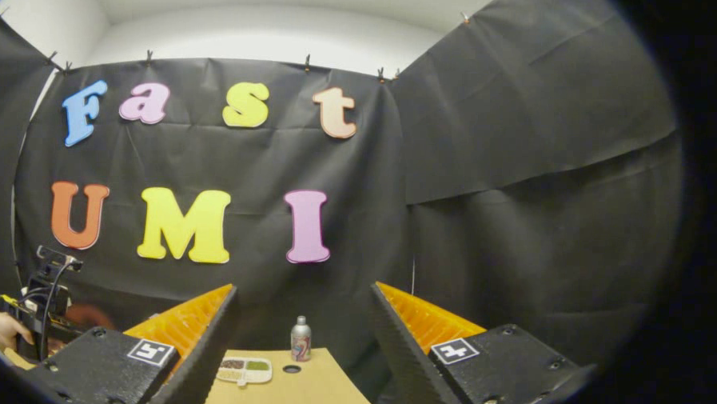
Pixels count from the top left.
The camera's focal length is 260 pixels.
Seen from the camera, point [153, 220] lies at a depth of 0.765 meters.
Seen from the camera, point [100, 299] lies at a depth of 0.574 meters.
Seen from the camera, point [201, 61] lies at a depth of 0.893 meters.
